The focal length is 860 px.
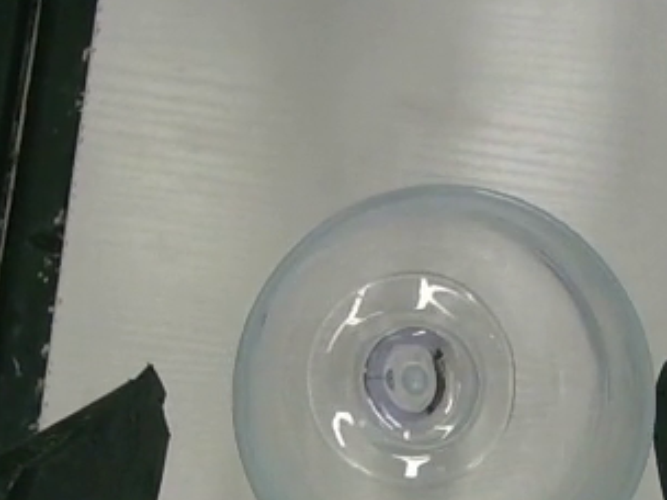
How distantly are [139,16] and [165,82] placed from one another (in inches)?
1.09

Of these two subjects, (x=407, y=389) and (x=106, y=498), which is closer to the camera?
(x=106, y=498)

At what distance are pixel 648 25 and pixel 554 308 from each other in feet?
0.390

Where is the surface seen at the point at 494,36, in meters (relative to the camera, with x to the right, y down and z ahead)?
(0.063, -0.083, 0.333)

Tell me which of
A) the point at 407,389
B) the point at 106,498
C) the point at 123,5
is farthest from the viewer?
the point at 123,5

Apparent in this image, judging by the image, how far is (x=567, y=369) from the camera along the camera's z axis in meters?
0.315

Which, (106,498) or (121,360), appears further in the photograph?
(121,360)

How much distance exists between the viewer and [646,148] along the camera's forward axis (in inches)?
12.78

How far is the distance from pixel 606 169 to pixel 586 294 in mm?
49

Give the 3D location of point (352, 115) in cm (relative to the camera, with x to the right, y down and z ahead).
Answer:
(0.8, -5.1, 33.2)

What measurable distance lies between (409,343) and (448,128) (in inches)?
3.28

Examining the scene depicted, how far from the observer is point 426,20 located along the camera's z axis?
335 millimetres

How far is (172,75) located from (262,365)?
11.4cm

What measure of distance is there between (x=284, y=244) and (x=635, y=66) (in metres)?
0.153

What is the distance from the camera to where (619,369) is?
31.4cm

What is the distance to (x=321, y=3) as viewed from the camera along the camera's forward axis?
1.109 ft

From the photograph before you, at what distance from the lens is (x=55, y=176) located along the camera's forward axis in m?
0.336

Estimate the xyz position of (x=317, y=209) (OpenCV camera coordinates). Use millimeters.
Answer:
(-5, -15, 328)

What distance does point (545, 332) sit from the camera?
31.7 cm

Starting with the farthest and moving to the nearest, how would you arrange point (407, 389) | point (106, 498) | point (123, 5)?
point (123, 5), point (407, 389), point (106, 498)

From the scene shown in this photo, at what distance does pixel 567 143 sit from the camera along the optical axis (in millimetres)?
326

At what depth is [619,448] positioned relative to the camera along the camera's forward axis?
0.310m
